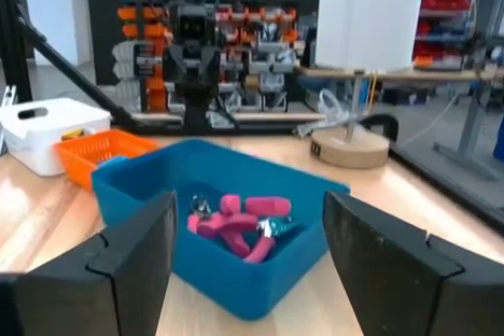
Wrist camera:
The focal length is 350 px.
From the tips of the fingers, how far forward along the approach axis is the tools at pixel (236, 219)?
23cm
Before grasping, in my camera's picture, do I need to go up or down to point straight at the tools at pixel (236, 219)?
Down
